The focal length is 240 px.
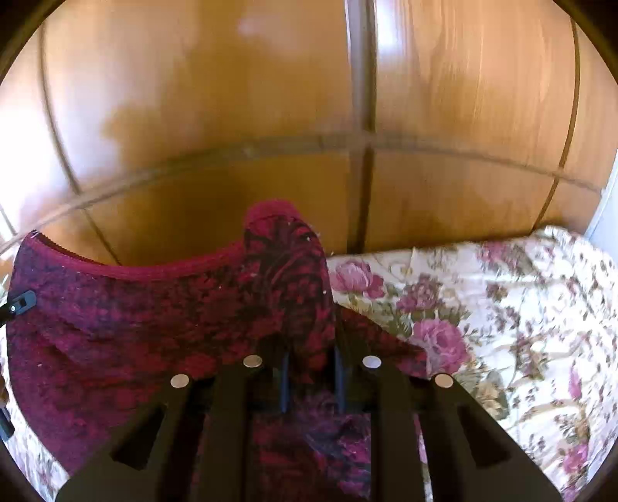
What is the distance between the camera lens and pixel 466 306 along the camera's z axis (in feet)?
0.715

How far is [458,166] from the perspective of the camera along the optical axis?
0.786 feet

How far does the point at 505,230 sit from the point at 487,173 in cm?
16.0

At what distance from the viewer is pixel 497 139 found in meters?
0.206

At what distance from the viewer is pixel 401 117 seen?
0.197 m

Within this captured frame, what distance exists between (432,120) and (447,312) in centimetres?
20.4

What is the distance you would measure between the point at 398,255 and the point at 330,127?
0.528 feet

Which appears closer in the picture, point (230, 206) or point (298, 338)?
point (298, 338)

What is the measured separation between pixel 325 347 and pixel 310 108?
0.199 m

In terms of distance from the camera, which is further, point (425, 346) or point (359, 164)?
point (359, 164)

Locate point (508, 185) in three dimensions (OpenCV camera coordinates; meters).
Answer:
(0.305, -0.110, 0.259)

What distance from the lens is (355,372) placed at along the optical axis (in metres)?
0.073

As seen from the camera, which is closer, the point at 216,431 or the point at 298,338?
the point at 216,431

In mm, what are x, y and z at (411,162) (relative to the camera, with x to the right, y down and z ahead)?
(115, -107, 237)

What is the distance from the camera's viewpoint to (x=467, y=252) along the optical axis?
0.866 ft

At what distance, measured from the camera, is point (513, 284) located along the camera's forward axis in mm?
223

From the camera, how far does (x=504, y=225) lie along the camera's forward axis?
32.2cm

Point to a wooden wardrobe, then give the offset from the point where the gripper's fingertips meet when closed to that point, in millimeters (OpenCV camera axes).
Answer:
(232, 116), offset (-73, -168, 56)
